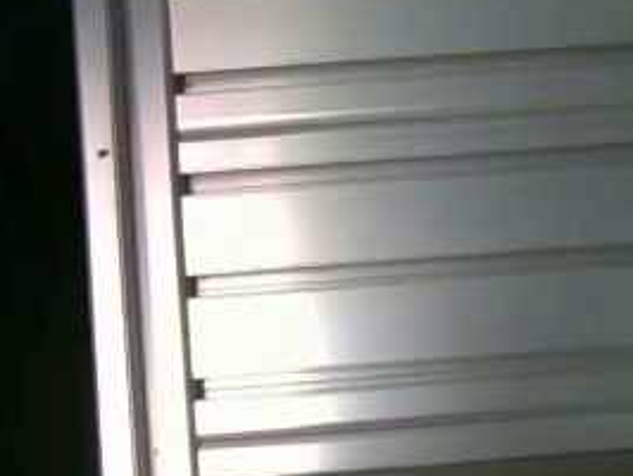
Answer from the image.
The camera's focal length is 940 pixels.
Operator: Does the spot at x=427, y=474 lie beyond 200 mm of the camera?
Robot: yep
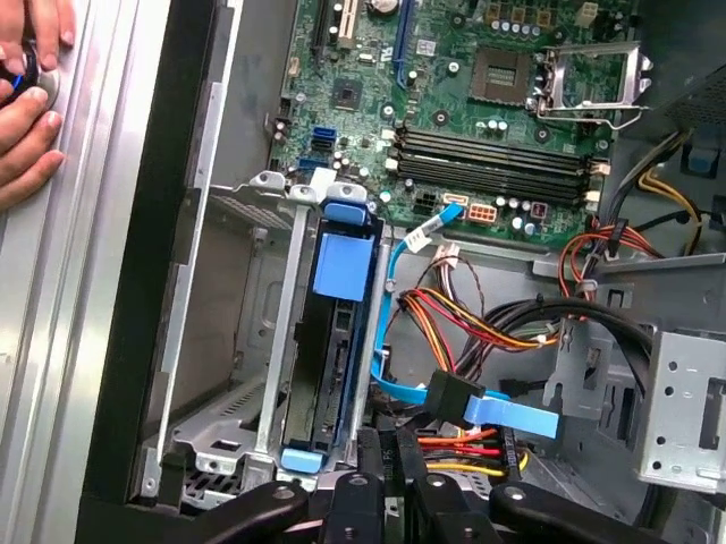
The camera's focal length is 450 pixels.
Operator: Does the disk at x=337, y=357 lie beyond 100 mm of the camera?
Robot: yep
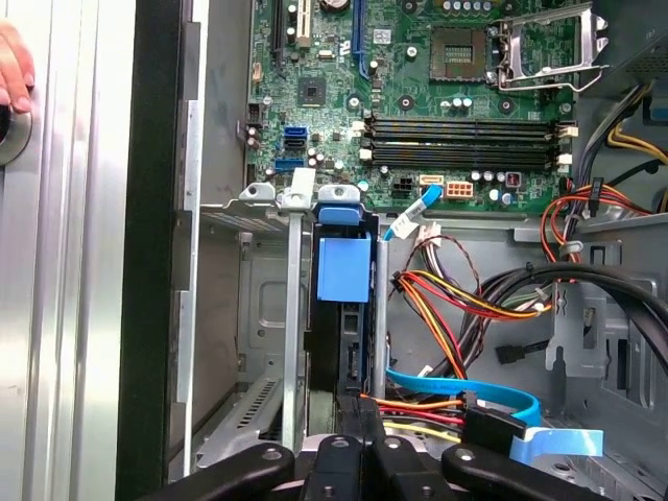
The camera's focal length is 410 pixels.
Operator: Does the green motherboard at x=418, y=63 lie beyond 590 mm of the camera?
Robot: nope
